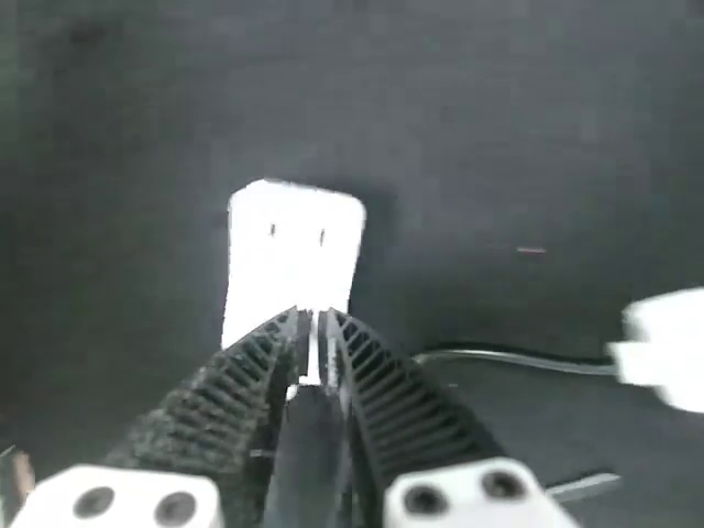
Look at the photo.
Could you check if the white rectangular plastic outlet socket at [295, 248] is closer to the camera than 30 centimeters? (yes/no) yes
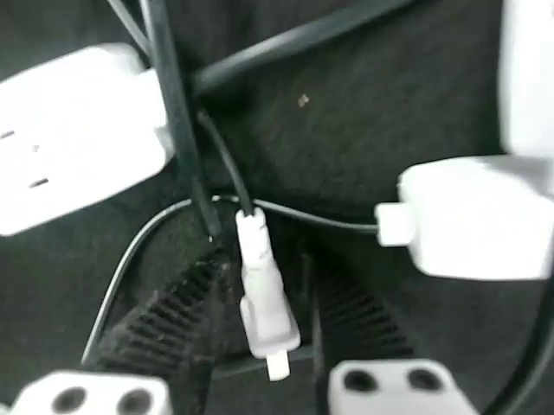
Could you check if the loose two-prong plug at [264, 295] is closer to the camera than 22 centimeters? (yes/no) yes
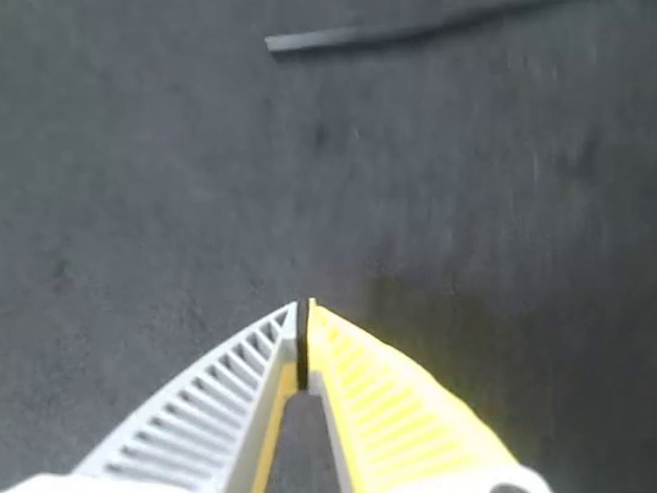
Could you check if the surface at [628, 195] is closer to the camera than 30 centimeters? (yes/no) yes
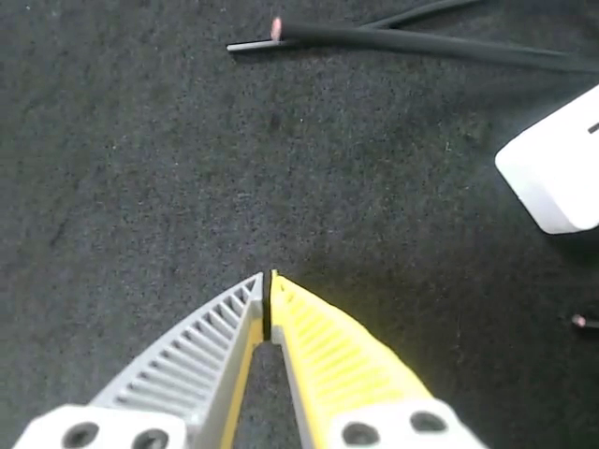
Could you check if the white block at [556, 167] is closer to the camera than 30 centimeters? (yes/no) yes
